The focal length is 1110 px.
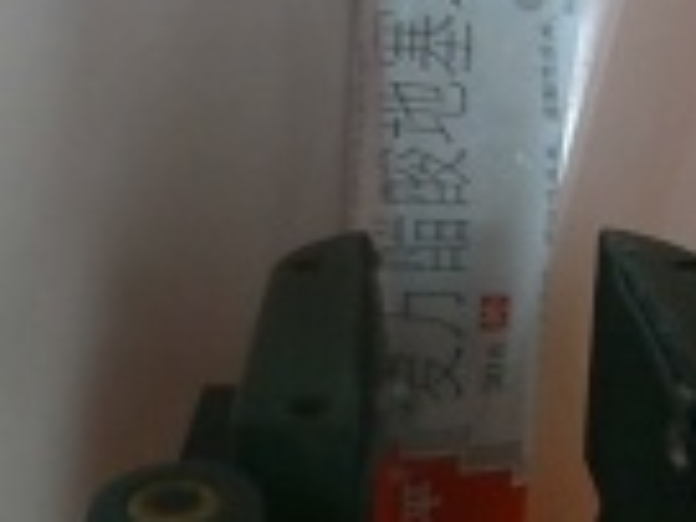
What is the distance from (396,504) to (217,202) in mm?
43

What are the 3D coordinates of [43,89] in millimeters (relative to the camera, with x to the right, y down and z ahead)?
(-31, -18, 114)

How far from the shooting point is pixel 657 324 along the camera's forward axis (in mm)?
86

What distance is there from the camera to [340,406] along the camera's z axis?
77 mm

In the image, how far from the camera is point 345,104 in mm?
126

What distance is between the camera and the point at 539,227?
0.314 ft

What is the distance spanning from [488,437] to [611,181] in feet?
0.114

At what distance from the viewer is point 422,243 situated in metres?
0.094

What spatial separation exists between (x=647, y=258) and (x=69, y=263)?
60 millimetres

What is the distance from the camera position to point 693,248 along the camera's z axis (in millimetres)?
99

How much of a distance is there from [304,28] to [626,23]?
0.128ft

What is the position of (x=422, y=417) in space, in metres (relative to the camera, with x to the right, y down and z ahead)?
(0.006, 0.013, 0.096)

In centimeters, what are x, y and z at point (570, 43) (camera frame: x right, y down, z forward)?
(1.9, -1.9, 9.5)

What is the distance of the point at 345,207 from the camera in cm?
12.9

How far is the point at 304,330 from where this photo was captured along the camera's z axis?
0.086m

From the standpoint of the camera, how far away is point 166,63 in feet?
0.388
